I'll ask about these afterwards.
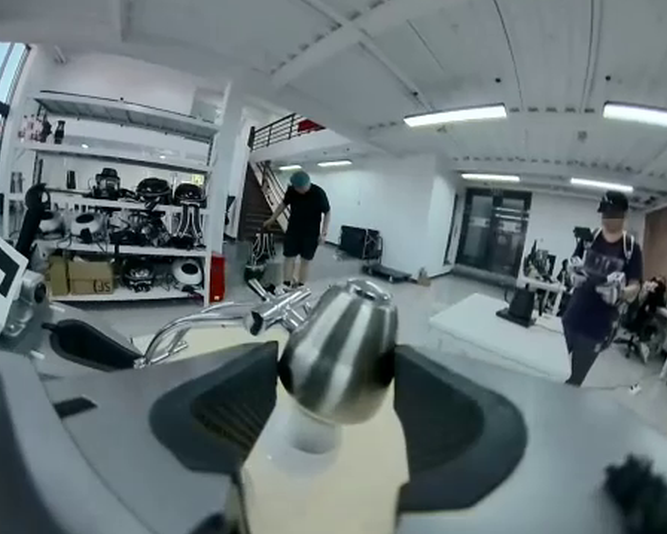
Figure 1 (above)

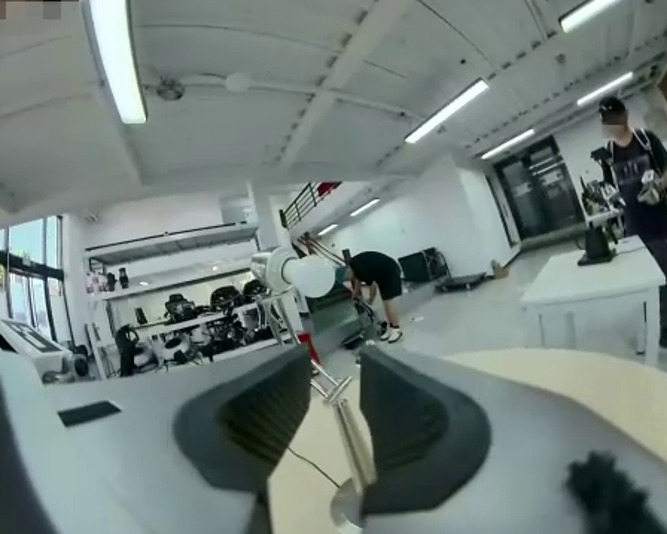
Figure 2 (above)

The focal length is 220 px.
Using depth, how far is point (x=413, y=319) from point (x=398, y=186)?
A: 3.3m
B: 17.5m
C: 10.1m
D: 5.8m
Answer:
A: 3.3m
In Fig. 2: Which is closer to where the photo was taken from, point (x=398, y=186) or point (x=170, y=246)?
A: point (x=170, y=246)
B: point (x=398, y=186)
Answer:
A: point (x=170, y=246)
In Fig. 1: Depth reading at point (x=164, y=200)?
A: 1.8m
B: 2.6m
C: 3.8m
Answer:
A: 1.8m
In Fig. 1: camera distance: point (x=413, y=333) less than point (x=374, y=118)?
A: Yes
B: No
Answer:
A: Yes
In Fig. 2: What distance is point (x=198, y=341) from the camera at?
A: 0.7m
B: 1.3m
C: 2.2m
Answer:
C: 2.2m
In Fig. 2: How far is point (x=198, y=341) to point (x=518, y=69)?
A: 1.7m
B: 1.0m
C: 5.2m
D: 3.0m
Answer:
C: 5.2m
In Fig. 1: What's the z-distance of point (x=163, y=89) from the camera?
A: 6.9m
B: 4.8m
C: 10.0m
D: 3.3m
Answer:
B: 4.8m
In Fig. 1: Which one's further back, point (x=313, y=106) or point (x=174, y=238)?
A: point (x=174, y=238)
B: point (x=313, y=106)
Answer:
B: point (x=313, y=106)
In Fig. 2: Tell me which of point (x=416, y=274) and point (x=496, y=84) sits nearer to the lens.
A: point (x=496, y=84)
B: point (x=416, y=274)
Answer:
A: point (x=496, y=84)
